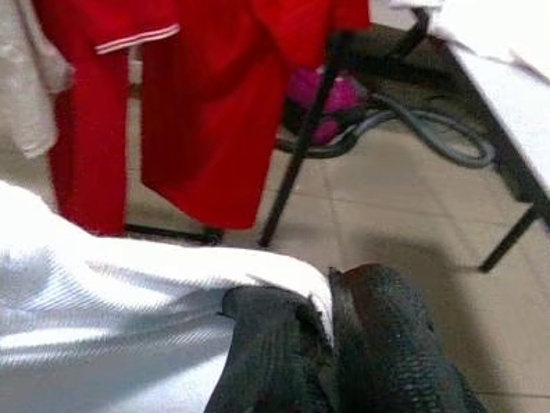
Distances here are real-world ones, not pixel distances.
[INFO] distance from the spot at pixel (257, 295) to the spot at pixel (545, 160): 35 centimetres
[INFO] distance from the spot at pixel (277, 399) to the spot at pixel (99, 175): 82 centimetres
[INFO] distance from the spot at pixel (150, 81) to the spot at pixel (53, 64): 13 centimetres
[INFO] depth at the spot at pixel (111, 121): 77 centimetres
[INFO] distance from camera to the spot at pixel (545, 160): 37 centimetres
